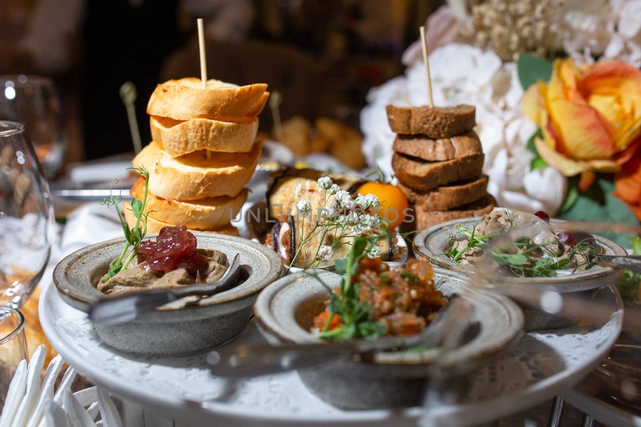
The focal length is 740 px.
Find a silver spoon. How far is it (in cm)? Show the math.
Position in the image: (332, 351)
Endpoints: (211, 370), (468, 322)
Span in the image = √((468 - 211)² + (370 - 322)²) = 261 px
True span ≈ 11.2 cm
Distance from the camera = focal length × true span / span in the image = 740 × 11.2 / 261 = 31.8 cm
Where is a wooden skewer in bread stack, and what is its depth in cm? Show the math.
Position in the image: (439, 159)
Endpoints: (422, 27), (454, 219)
Span in the image = √((454 - 422)² + (219 - 27)²) = 195 px
True span ≈ 13.2 cm
Distance from the camera = focal length × true span / span in the image = 740 × 13.2 / 195 = 50.1 cm
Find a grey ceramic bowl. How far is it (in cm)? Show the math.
Position in the image: (384, 367)
Endpoints: (261, 333), (515, 340)
Span in the image = √((515 - 261)² + (340 - 333)²) = 254 px
True span ≈ 11.3 cm
Distance from the camera = focal length × true span / span in the image = 740 × 11.3 / 254 = 32.9 cm
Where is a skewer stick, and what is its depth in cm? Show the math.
Position in the image: (202, 63)
Endpoints: (200, 18), (208, 159)
Span in the image = √((208 - 200)² + (159 - 18)²) = 141 px
True span ≈ 9.0 cm
Distance from the camera = focal length × true span / span in the image = 740 × 9.0 / 141 = 47.2 cm
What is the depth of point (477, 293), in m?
0.359
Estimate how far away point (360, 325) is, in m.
0.336
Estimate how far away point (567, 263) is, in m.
0.397
